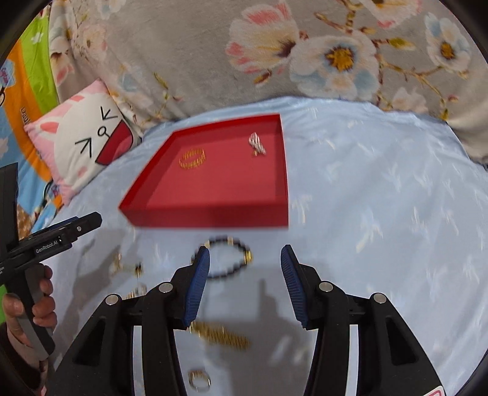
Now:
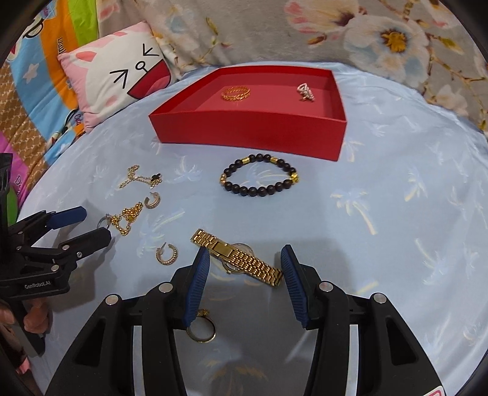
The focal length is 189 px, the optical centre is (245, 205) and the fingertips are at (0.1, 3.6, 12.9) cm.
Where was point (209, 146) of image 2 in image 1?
[175, 230]
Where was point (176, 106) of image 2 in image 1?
[140, 187]
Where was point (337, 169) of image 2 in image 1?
[289, 238]
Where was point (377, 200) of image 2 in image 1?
[329, 263]
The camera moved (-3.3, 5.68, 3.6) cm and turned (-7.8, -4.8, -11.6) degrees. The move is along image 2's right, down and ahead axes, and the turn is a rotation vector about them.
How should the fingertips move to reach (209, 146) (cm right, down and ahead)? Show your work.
Match in image 1: (175, 230)
Lens distortion: too large to triangulate
Depth by eye ≈ 22.5 cm
Right of the camera ≈ -4.5 cm
Down from the camera ≈ -7.4 cm
Offset = (right, down, depth) − fingertips = (-4.5, -7.4, 22.5) − (0.1, 3.6, 12.9) = (-4.6, -11.0, 9.6) cm
Is that point where the fingertips would close? no
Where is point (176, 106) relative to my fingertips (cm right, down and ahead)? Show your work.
Match in image 1: (140, 187)
Lens distortion: too large to triangulate
Depth by eye ≈ 25.7 cm
Right of the camera ≈ -11.0 cm
Down from the camera ≈ -15.7 cm
Offset = (right, down, depth) − fingertips = (-11.0, -15.7, 25.7) − (0.1, 3.6, 12.9) = (-11.1, -19.3, 12.8) cm
Is that point where the fingertips would close? no
